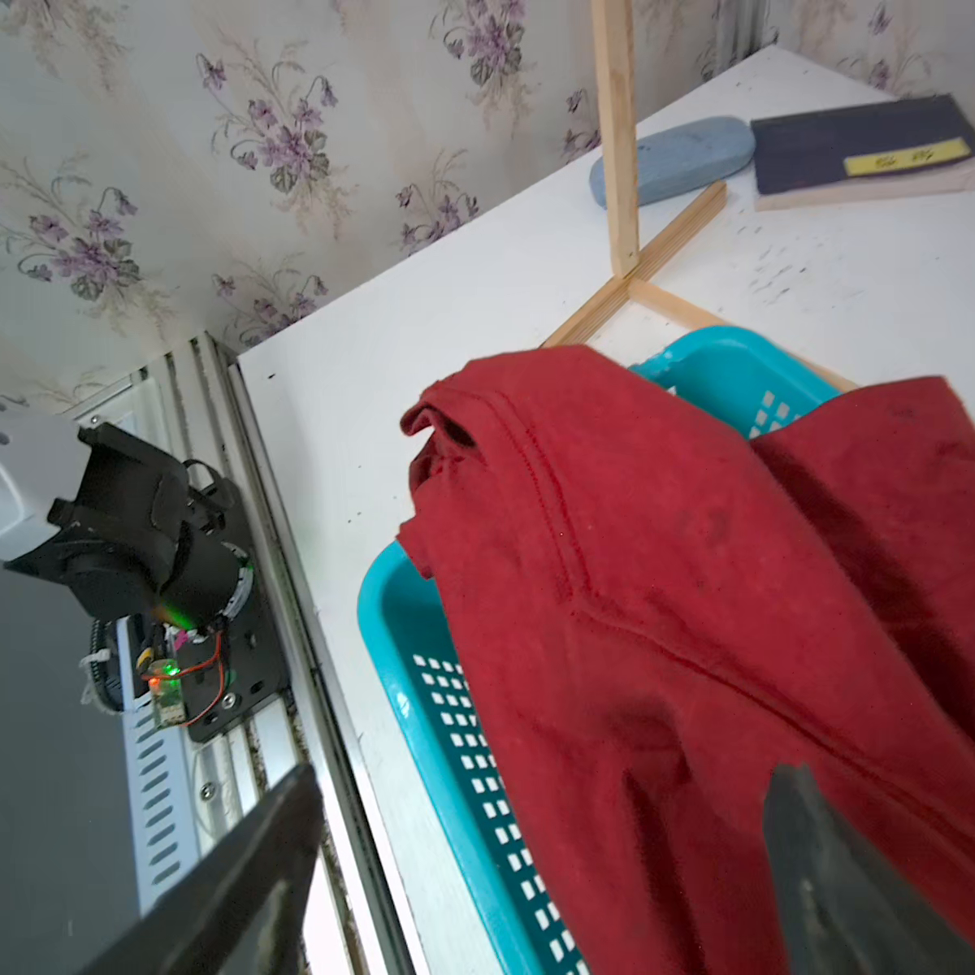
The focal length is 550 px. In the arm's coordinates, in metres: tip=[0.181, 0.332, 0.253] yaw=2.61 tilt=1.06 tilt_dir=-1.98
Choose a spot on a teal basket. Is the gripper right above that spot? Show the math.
Teal basket: at (424, 674)
Where the gripper would land: (600, 832)
Gap right in the picture: about -0.090 m
Gap up in the picture: about 0.066 m
Picture right, in the arm's axes = (cos(yaw), sin(yaw)) = (cos(2.61), sin(2.61)) = (-0.862, 0.507)
Picture up, in the arm's axes = (-sin(yaw), cos(yaw)) = (-0.507, -0.862)
Move = gap right * picture right + gap up * picture up = -0.090 * (-0.862, 0.507) + 0.066 * (-0.507, -0.862) = (0.044, -0.103) m
Target = tip + move = (0.181, 0.332) + (0.044, -0.103) = (0.225, 0.229) m
Distance to move = sqrt(0.044^2 + (-0.103)^2) = 0.112 m
Lined up (within 0.02 m)? 0.112 >= 0.02, so no
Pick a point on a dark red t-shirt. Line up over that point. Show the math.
Dark red t-shirt: at (678, 591)
Where the gripper would land: (600, 832)
Gap right in the picture: about 0.032 m
Gap up in the picture: about 0.060 m
Picture right, in the arm's axes = (cos(yaw), sin(yaw)) = (cos(2.61), sin(2.61)) = (-0.862, 0.507)
Picture up, in the arm's axes = (-sin(yaw), cos(yaw)) = (-0.507, -0.862)
Move = gap right * picture right + gap up * picture up = 0.032 * (-0.862, 0.507) + 0.060 * (-0.507, -0.862) = (-0.058, -0.035) m
Target = tip + move = (0.181, 0.332) + (-0.058, -0.035) = (0.123, 0.297) m
Distance to move = sqrt((-0.058)^2 + (-0.035)^2) = 0.068 m
Lined up before moving (within 0.02 m)? 0.068 >= 0.02, so no
